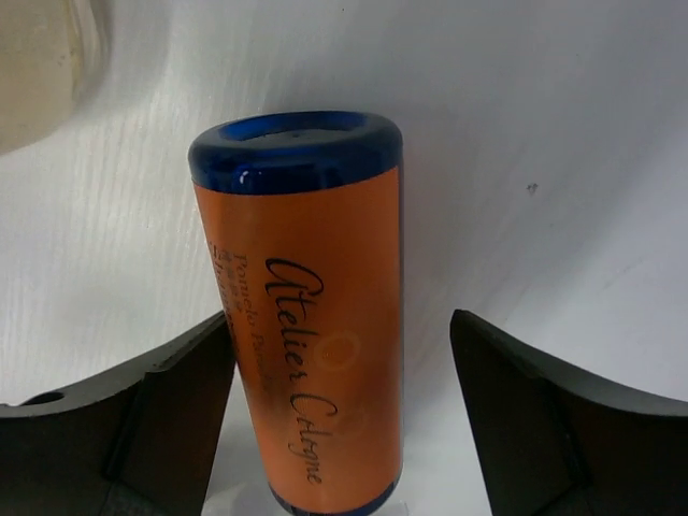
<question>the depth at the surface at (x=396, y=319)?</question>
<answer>Depth: 4.8 inches.</answer>
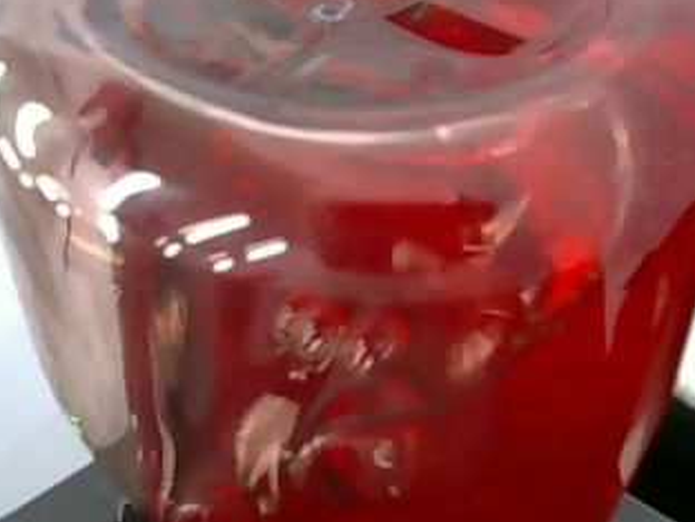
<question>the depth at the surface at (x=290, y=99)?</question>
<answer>Depth: 3.4 inches.</answer>
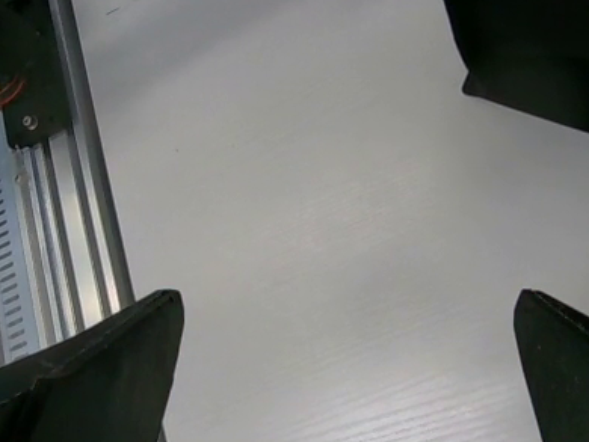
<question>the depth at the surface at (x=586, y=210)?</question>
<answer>Depth: 14.8 inches.</answer>
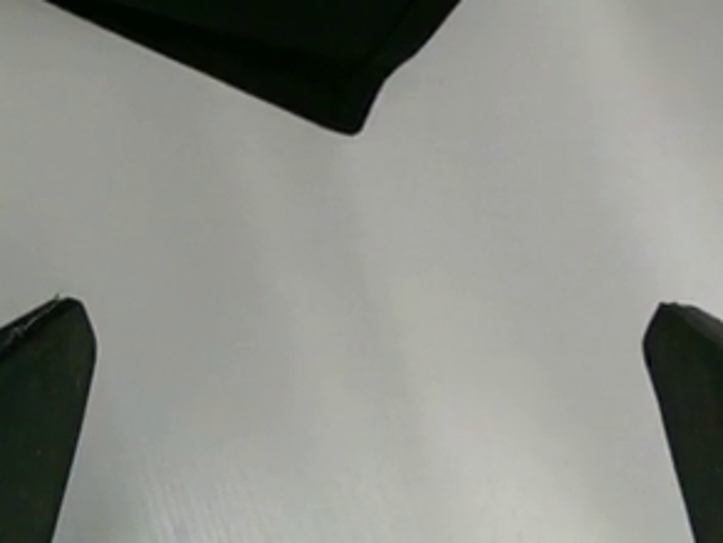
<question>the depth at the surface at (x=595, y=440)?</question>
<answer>Depth: 16.0 inches.</answer>
